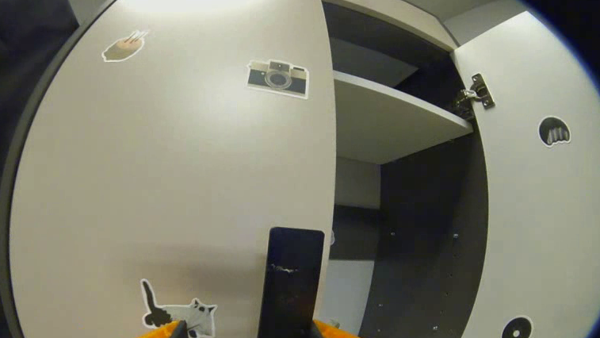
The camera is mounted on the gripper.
Quick one: depth of the point at 342,288?
a. 21cm
b. 43cm
c. 10cm
b
From the camera's point of view, which is nearer: the point at 394,187 or the point at 160,82?
a. the point at 160,82
b. the point at 394,187
a
Please identify which of the point at 108,336 and the point at 403,66 is nearest the camera.
a. the point at 108,336
b. the point at 403,66
a
Measure the straight-line distance from the point at 108,336 to the point at 274,57.
a. 98cm
b. 13cm
c. 50cm
d. 26cm
d
What's the distance from my viewpoint to the point at 181,55?
a. 56cm
b. 16cm
c. 30cm
d. 105cm
b
What depth would a depth sensor at the camera report for the point at 274,57?
a. 18cm
b. 8cm
c. 4cm
d. 39cm
a
distance from the point at 394,187 to the point at 342,288?
a. 46cm
b. 89cm
c. 24cm
c
Quick check: how far is the point at 181,55 from the point at 403,66?
a. 12cm
b. 17cm
c. 39cm
d. 26cm
c
